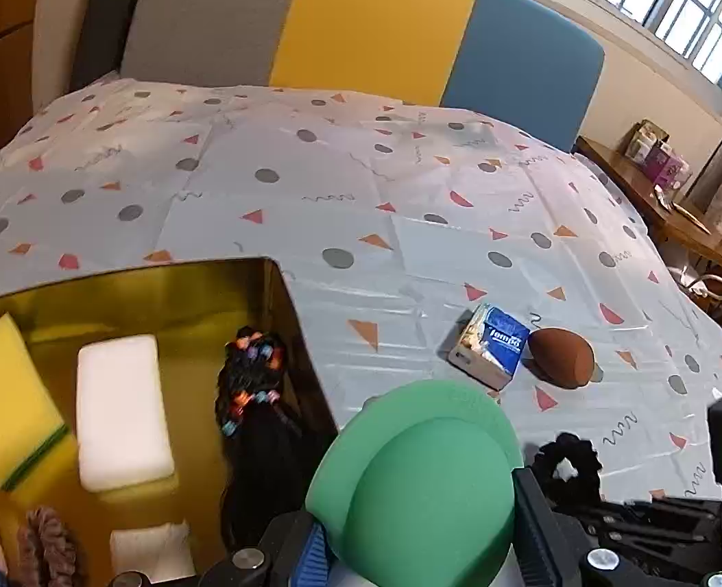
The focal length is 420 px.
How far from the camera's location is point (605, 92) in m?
1.132

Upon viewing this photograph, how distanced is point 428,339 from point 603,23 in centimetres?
134.4

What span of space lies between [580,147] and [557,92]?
37.0 cm

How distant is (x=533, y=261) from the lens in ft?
1.645

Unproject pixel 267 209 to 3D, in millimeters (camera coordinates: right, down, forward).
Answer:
(-103, -93, 447)

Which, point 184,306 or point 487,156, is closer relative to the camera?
point 184,306

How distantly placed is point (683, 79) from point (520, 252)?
1.363 meters

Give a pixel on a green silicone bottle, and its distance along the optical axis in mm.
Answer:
[427,490], 84 mm

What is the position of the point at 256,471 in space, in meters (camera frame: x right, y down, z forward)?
(-0.055, 0.087, 0.194)

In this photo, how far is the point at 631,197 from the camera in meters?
0.932

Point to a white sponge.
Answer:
(122, 411)

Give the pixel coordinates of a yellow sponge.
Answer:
(2,394)

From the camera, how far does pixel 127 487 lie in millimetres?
203

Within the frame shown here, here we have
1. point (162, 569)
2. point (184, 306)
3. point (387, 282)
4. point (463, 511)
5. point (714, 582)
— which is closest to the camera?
point (714, 582)

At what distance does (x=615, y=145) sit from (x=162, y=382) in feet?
5.116

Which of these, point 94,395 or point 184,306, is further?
point 184,306

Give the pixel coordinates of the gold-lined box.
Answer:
(91,291)

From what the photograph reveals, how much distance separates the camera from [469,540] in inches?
3.23

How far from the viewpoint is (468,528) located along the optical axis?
8.3cm

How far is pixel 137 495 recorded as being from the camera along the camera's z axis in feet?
0.663

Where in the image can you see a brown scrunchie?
(50, 566)

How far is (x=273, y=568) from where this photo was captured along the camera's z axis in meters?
0.068
